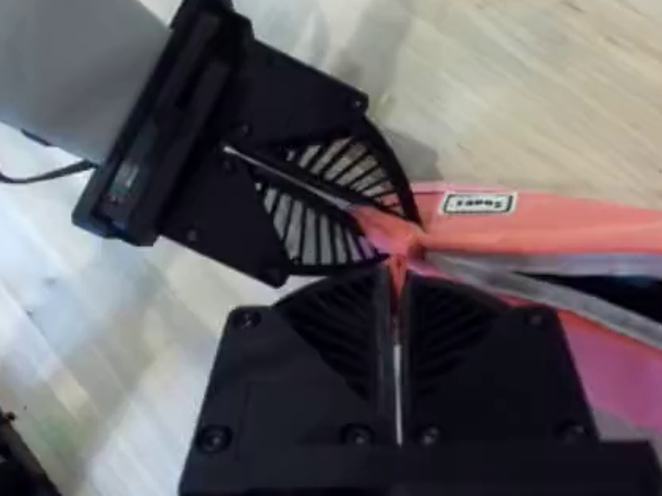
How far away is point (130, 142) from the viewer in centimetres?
21.5

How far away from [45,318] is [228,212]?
0.828 feet

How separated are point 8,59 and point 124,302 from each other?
0.242 metres

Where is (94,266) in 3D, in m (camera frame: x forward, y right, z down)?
(0.407, -0.158, 0.012)

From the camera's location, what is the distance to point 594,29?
0.989ft

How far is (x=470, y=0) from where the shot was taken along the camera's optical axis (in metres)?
0.329

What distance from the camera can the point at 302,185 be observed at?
238mm

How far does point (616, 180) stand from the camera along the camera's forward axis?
0.954 feet

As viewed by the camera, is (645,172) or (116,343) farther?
(116,343)

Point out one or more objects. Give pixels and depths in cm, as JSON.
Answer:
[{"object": "bag", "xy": [634, 232], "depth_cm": 22.0}]

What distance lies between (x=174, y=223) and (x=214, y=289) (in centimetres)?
15.0

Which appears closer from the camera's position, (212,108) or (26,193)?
(212,108)

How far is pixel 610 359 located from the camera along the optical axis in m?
0.217

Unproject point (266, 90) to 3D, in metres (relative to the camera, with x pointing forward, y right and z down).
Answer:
(0.230, -0.025, -0.062)

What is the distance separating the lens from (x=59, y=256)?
418 mm

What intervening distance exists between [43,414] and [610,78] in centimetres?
41.4

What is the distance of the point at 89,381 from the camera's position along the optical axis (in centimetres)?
39.9

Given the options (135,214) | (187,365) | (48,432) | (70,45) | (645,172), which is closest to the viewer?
(70,45)
